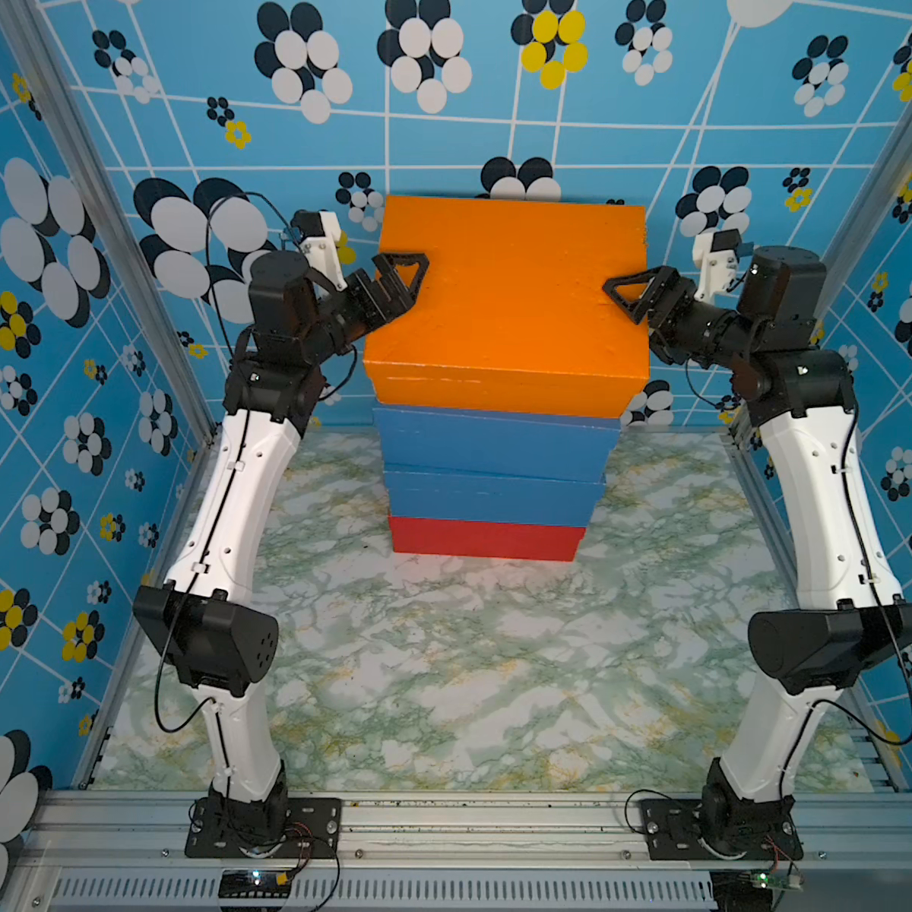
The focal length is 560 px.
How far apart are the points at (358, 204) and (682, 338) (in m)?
0.564
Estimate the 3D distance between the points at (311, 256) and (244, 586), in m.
0.370
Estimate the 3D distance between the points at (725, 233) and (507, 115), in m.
0.370
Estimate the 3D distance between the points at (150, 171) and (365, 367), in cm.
52.4
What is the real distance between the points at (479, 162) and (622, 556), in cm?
70.8
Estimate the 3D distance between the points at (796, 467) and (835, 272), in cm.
64.9
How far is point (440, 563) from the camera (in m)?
1.019
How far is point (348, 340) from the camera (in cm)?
63.2
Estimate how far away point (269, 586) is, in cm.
99.5
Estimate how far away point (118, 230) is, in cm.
89.4
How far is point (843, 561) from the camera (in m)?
0.477
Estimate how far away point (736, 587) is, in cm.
98.5
